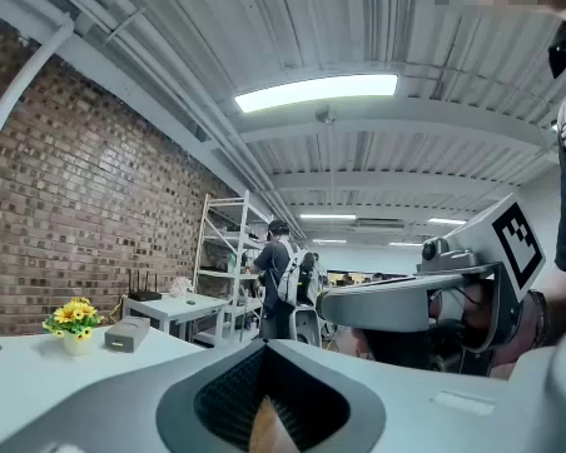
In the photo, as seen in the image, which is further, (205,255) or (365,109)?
(205,255)

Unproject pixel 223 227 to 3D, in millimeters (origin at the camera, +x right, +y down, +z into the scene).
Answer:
(-886, -1, 2739)

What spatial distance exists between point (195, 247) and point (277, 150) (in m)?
1.921

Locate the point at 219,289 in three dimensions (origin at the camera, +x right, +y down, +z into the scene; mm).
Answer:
(-950, 947, 2635)

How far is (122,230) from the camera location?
4.087ft

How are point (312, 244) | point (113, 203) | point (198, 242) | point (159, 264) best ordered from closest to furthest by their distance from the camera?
point (113, 203) → point (159, 264) → point (198, 242) → point (312, 244)

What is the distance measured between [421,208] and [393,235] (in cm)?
100.0

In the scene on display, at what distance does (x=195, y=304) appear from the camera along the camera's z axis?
1.437 metres

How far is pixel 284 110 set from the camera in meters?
1.973

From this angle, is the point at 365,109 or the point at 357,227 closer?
the point at 365,109

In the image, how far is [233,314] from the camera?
184.5 centimetres

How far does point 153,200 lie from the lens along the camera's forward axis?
1.573m

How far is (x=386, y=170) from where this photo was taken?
10.359 feet

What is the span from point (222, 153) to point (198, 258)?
5.235 ft

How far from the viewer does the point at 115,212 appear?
119.5 cm

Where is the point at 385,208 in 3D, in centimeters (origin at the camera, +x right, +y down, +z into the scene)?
(258.1, -49.9, 457.1)

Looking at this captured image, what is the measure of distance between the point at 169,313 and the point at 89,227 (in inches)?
34.68

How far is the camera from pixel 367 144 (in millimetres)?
2584

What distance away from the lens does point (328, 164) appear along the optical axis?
10.637 ft

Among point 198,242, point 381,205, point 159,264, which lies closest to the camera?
point 159,264

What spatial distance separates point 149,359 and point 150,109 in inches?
80.91

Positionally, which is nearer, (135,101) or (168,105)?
(135,101)

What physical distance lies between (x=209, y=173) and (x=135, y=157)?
111.6cm
